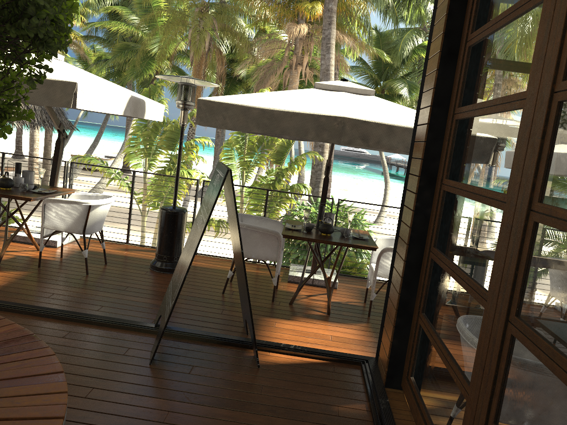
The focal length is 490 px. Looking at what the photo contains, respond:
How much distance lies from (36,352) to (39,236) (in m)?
4.15

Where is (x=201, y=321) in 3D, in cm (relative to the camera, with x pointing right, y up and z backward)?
(-70, -102, -423)

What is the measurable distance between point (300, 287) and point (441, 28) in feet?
9.34

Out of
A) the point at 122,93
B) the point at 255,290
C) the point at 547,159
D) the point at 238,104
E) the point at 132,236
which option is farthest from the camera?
the point at 132,236

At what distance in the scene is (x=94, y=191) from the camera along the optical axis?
22.4 metres

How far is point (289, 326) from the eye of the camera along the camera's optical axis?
4386mm

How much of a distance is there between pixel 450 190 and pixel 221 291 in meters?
2.87

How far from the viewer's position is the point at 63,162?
3910 cm

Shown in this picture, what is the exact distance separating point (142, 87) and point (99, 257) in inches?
1185

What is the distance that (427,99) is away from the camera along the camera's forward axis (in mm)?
3336

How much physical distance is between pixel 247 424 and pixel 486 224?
172 centimetres

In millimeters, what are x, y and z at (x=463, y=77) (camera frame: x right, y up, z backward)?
(1124, 786, -3062)

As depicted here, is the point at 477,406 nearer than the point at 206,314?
Yes

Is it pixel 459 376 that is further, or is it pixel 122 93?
pixel 122 93

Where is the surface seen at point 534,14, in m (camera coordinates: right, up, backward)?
(1.10, 0.82, -2.15)

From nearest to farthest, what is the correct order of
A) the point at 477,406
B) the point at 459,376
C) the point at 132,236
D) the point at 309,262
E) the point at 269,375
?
the point at 477,406, the point at 459,376, the point at 269,375, the point at 309,262, the point at 132,236

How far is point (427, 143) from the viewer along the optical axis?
3.26 m

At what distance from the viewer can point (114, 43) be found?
3193cm

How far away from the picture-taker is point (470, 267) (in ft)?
8.16

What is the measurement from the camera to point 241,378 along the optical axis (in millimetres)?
3330

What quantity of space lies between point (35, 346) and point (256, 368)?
1.63m

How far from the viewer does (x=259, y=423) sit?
2842 millimetres

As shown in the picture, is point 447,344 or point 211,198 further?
point 211,198
